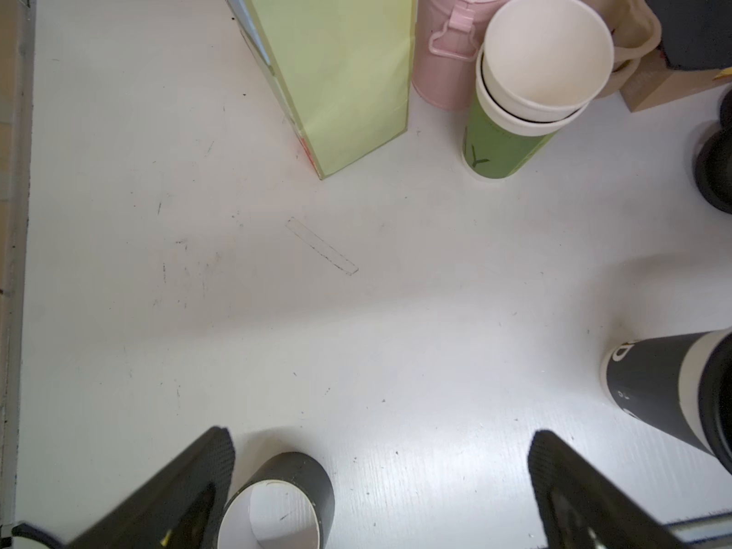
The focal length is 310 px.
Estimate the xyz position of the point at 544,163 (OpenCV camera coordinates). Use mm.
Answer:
(194, -112, 321)

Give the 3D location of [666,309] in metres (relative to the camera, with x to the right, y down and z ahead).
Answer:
(0.297, 0.033, 0.286)

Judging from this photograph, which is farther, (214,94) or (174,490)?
(214,94)

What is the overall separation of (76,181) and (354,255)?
32.3cm

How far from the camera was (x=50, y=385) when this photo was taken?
1.052ft

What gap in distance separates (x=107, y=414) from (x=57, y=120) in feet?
1.047

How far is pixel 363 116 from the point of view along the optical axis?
0.910 ft

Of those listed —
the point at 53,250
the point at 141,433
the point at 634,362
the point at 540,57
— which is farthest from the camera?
the point at 53,250

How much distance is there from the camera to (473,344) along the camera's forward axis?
0.968ft

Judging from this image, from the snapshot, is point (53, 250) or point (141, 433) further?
point (53, 250)

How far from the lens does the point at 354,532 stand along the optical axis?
0.275 m

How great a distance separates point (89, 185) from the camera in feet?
1.171

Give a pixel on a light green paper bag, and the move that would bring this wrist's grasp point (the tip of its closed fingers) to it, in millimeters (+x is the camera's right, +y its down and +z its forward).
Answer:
(338, 80), offset (-24, -186, 135)

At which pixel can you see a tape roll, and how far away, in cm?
[276, 504], 28.3 cm

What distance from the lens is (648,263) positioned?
29.5 centimetres

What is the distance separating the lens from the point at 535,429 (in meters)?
0.277

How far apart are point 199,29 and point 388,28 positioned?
0.990ft

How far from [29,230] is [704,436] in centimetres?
61.1

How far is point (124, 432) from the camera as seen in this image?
1.007 feet
